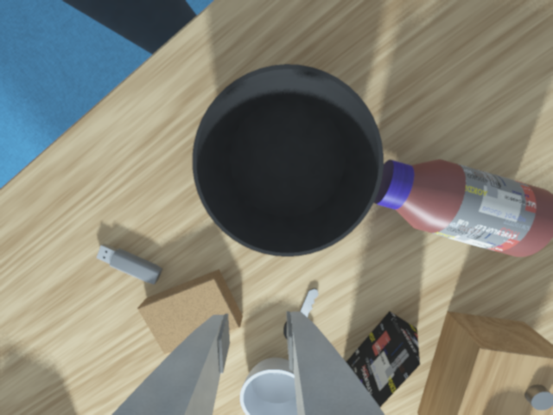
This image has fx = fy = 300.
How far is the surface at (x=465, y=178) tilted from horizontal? 43°
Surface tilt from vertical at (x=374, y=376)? 0°
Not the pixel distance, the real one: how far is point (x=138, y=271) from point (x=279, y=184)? 128 millimeters
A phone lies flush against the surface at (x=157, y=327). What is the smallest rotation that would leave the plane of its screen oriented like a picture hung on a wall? 90°
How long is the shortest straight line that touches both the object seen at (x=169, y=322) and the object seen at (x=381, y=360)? 96 millimeters
